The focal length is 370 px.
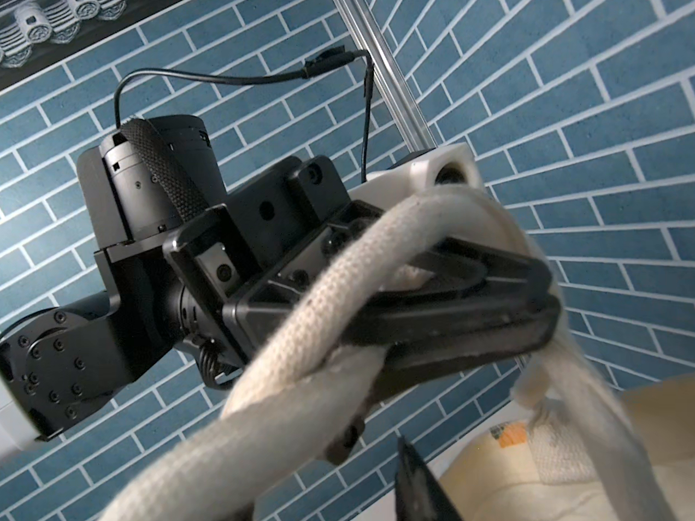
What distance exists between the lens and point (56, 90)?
535 mm

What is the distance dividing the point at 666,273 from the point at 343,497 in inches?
22.45

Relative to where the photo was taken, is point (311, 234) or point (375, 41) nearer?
point (311, 234)

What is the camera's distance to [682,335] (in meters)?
0.436

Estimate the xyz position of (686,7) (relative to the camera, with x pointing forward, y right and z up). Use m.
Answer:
(0.286, 0.243, 0.173)

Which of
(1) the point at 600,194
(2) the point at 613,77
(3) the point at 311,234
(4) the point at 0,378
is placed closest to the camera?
(3) the point at 311,234

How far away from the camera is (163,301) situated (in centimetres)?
17.8

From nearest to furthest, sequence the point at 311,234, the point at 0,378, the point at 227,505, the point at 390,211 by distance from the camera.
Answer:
the point at 227,505, the point at 390,211, the point at 311,234, the point at 0,378

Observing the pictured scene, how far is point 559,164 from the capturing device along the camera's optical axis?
458mm

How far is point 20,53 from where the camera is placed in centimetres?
52.2

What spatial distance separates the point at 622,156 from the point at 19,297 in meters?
0.806

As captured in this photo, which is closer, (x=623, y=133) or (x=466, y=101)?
(x=623, y=133)

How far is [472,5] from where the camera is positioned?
1.456 feet

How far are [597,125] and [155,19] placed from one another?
2.088 feet

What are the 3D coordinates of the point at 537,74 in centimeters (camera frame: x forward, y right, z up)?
(41.7, 20.5, 19.0)

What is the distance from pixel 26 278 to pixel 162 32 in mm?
425

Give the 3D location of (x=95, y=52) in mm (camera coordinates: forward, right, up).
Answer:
(547, -400, 309)

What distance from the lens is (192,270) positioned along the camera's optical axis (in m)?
0.122

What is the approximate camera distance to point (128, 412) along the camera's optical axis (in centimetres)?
57.6

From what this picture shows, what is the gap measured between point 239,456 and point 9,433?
20.9 centimetres

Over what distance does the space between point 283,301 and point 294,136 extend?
0.565 m

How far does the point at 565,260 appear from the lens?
53.3 centimetres

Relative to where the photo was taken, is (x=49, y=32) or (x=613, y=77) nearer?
(x=613, y=77)
